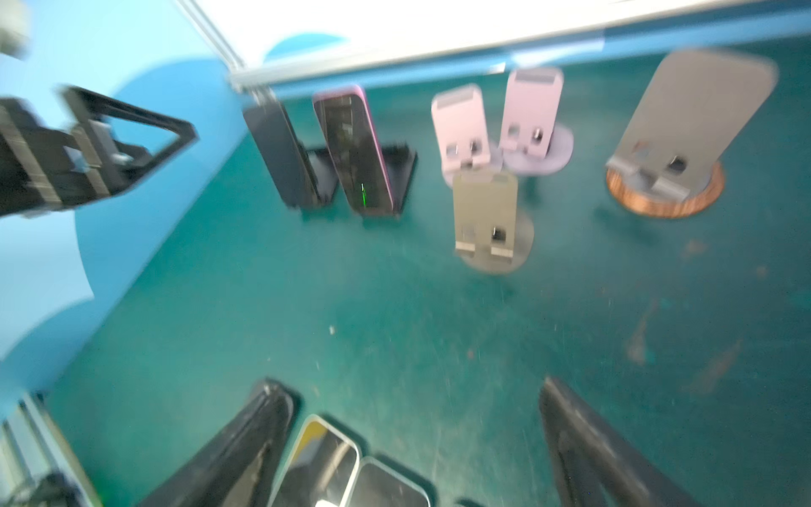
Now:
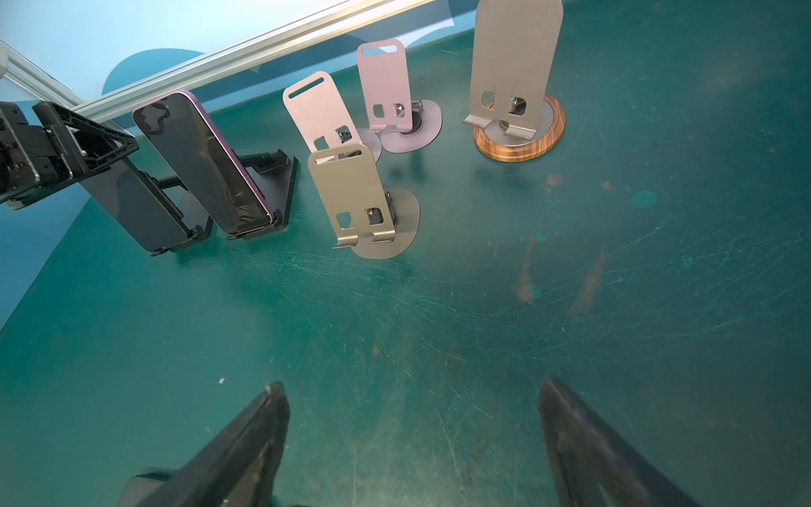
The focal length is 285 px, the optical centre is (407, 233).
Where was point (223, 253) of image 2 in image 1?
[340, 221]
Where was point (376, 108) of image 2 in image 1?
[513, 126]
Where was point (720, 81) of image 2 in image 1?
out of view
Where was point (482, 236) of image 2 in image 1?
[598, 282]
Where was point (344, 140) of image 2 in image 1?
[473, 151]
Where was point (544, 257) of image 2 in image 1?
[665, 324]
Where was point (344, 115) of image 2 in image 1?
[482, 131]
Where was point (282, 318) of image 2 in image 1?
[388, 296]
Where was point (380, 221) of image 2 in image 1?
[502, 241]
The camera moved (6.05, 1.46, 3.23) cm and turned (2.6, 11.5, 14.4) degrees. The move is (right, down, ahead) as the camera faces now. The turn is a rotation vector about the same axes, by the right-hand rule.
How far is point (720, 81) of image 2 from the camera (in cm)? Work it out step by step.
Match in image 1: out of view, so can't triangulate
Depth: about 26.2 cm
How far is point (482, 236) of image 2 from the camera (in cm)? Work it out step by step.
Match in image 1: (598, 282)
Lens distortion: small
Without the rotation = (598, 282) rotated by (-2.6, -11.5, -14.4) degrees = (532, 252)
Parallax in x = 532 - 482 = 50 px
Pixels from centre = 532 - 407 = 125 px
Depth = (focal length * move right - pixels from centre * move ahead) / parallax = (285 * 6.05 - 125 * 3.23) / 50 = (1724.25 - 403.75) / 50 = 1320.5 / 50 = 26.4 cm
